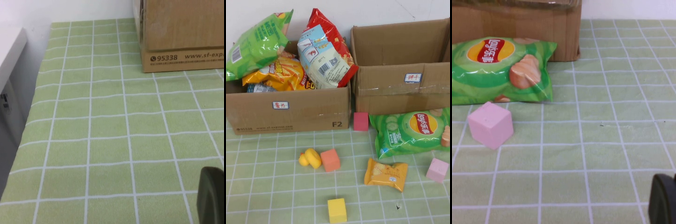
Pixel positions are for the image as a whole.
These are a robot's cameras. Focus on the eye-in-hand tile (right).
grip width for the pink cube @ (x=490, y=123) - 6 cm
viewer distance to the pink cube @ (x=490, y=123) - 32 cm
